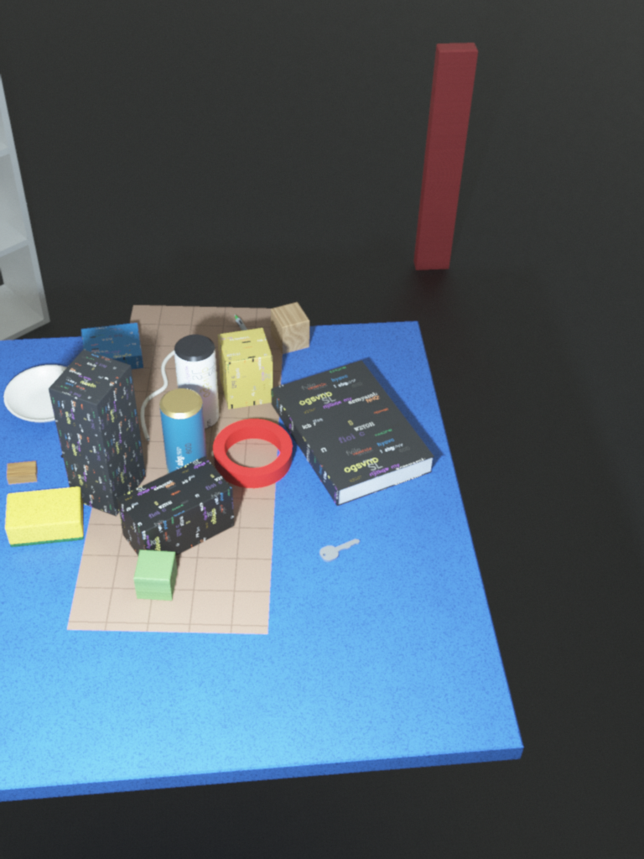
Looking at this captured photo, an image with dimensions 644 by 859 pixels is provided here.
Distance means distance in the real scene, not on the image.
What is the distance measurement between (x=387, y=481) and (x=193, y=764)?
0.45m

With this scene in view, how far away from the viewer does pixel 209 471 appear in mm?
1343

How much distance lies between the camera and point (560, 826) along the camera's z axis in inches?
78.92

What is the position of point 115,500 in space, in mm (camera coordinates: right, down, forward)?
(-260, 89, 1366)

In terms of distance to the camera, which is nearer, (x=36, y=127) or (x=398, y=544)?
(x=398, y=544)

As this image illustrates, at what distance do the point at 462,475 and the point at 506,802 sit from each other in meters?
0.82

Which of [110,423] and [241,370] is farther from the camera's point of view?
[241,370]

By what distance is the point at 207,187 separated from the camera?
343.3 centimetres

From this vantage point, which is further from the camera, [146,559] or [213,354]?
[213,354]

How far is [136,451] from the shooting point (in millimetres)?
1379

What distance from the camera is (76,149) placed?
11.706 ft

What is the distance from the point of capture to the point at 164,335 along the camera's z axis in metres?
1.63

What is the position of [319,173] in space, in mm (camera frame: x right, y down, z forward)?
(-7, -827, 3506)

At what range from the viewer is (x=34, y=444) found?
4.822 feet

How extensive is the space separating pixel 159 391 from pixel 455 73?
1.55 metres

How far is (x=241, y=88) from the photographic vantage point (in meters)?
3.88
